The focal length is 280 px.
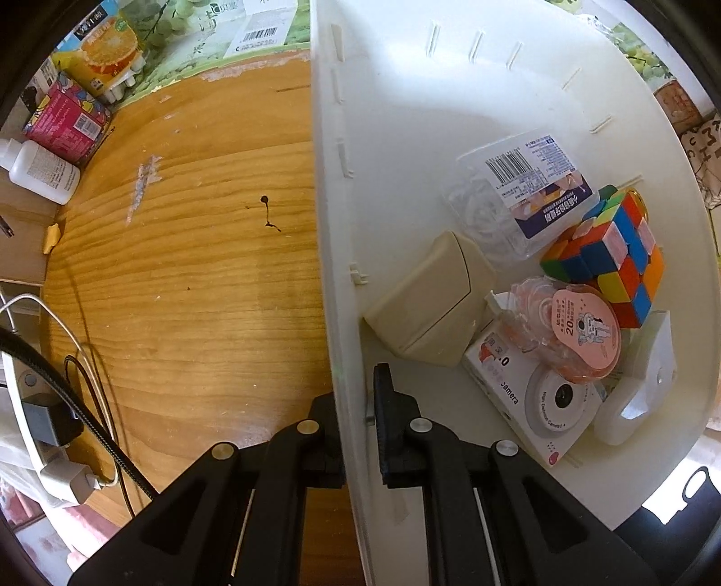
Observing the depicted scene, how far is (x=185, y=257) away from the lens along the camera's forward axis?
7.42 inches

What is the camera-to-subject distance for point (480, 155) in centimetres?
15.2

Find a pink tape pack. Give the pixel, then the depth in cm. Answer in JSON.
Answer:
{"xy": [572, 329], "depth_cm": 12.5}

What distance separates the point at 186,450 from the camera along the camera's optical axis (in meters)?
0.18

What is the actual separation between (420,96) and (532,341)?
0.633 feet

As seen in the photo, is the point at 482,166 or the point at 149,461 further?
the point at 149,461

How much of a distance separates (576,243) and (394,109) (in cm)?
16.4

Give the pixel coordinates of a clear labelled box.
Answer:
(523,194)

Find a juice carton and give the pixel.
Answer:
(108, 50)

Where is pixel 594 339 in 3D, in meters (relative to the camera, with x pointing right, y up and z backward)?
(0.141, -0.022, -0.121)

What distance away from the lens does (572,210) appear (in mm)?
147

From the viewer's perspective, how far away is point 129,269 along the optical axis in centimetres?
18.8

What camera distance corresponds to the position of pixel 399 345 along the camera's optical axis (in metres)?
0.15

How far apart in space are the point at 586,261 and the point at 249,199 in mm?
244

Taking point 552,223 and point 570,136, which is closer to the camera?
point 552,223

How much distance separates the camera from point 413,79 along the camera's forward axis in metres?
0.17

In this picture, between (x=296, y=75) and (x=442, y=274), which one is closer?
(x=442, y=274)

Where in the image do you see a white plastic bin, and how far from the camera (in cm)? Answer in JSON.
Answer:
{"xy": [424, 126], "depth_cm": 17.5}

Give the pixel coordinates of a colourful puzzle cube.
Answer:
(609, 257)

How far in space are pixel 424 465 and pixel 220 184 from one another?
0.23 metres

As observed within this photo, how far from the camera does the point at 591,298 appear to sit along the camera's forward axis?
0.13 metres

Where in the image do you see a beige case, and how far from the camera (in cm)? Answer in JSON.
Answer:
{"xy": [433, 298], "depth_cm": 14.5}

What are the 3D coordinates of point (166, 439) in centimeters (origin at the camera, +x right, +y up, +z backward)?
(-16.9, -12.0, -18.1)
